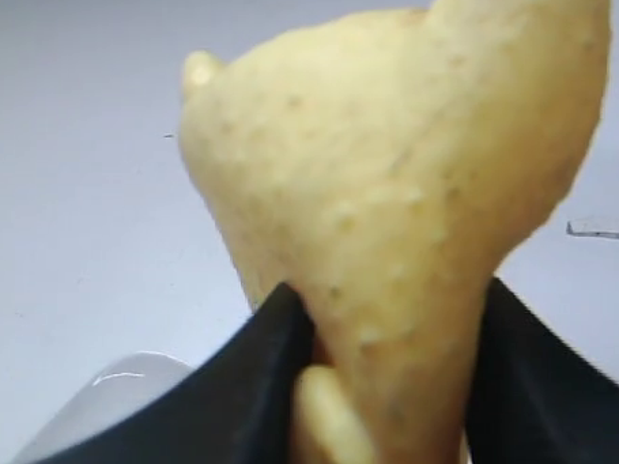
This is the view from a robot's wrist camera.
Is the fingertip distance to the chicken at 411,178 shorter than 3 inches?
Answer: Yes.
